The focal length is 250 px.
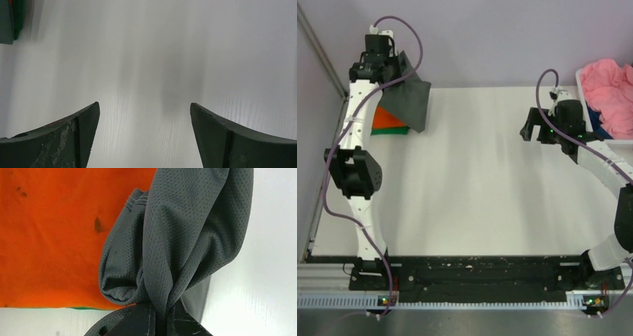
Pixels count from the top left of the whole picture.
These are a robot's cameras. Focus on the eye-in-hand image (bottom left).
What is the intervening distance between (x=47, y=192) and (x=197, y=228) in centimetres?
28.8

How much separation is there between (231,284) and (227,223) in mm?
282

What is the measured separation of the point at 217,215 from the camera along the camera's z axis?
114mm

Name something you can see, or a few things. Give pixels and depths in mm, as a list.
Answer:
- cloth (184, 223): 106 mm

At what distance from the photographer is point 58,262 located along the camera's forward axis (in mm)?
325

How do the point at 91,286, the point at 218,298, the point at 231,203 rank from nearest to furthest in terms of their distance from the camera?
the point at 231,203
the point at 91,286
the point at 218,298

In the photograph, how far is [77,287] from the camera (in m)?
0.314

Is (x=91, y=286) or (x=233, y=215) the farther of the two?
(x=91, y=286)

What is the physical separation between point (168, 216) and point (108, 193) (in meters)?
0.240

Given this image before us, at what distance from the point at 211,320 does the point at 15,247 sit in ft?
0.961

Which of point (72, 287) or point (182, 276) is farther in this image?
point (72, 287)

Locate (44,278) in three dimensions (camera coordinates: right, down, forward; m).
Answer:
(-0.132, 0.034, 0.322)

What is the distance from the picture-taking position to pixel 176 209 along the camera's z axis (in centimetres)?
10.5

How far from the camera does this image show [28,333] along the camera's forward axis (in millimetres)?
372

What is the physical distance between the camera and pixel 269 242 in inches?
14.88

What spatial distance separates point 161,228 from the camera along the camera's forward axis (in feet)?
0.347

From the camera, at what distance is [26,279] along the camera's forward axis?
1.065 ft

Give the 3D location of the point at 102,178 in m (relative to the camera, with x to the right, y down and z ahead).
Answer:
(-0.059, -0.097, 0.336)
